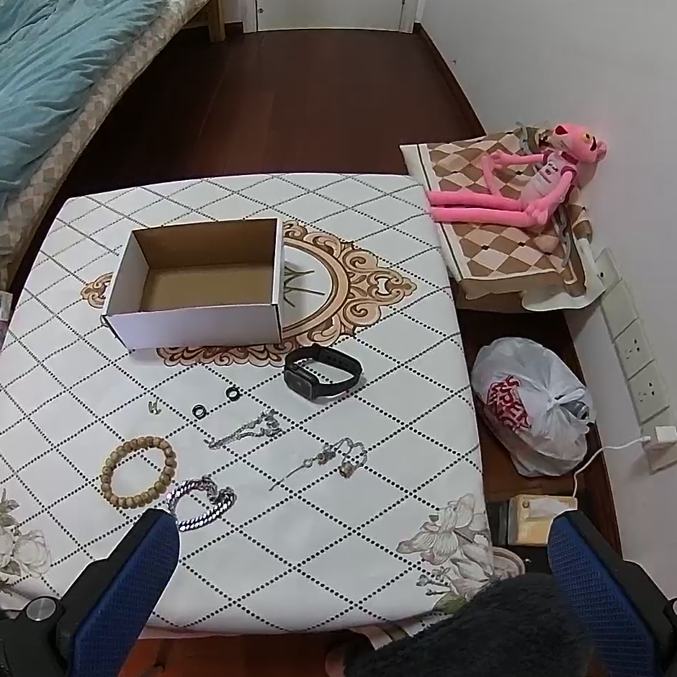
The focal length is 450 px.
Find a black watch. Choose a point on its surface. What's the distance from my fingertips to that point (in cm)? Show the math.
Where the fingertips would meet: at (366, 508), depth ≈ 12.9 cm
Black watch: at (303, 382), depth ≈ 41.7 cm
Forward = object depth - fingertip depth = 41.7 - 12.9 = 28.8 cm
Right of the fingertips ≈ -5.7 cm
Down from the fingertips ≈ -4.0 cm
Distance = √(forward² + right² + down²) = √(28.8² + (-5.7)² + (-4.0)²) = 29.6 cm
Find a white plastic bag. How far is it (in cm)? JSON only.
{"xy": [536, 405], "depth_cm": 74.9}
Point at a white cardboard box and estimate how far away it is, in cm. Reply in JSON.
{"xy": [195, 281], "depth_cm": 48.6}
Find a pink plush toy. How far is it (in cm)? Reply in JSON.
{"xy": [572, 148], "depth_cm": 72.9}
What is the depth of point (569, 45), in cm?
71.6
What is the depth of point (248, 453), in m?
0.408
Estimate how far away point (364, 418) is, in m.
0.433
